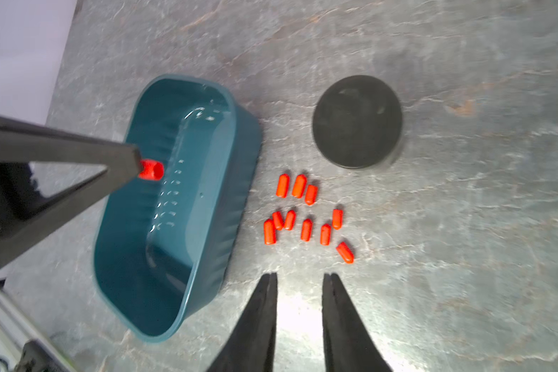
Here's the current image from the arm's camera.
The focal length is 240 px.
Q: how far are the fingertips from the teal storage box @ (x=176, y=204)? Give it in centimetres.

about 28.2 cm

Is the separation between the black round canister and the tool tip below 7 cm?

no

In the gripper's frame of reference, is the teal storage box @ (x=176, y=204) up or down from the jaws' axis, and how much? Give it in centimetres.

down: 11.4 cm

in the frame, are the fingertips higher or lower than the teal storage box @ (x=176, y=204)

lower

